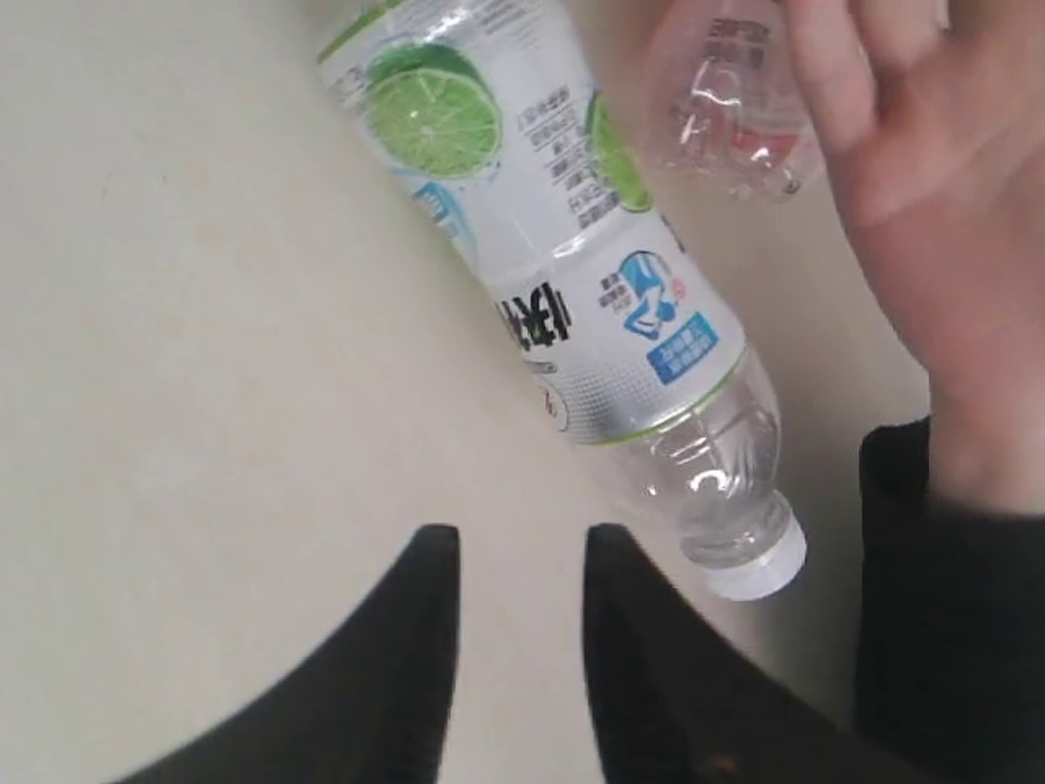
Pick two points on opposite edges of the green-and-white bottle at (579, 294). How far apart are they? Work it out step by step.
Physical size ≈ 5.7 cm
Endpoints: (514, 339), (673, 231)
Apparent size = √((673 - 514)² + (339 - 231)²) = 192 px
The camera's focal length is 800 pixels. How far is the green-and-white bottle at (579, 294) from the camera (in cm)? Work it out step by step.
Depth = focal length × physical size / apparent size = 800 × 5.7 / 192 = 23.8 cm
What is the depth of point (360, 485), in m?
0.28
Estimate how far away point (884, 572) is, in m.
0.28
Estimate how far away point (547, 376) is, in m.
0.24
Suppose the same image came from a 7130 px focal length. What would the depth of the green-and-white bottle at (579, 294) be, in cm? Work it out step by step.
Depth = focal length × physical size / apparent size = 7130 × 5.7 / 192 = 211.7 cm
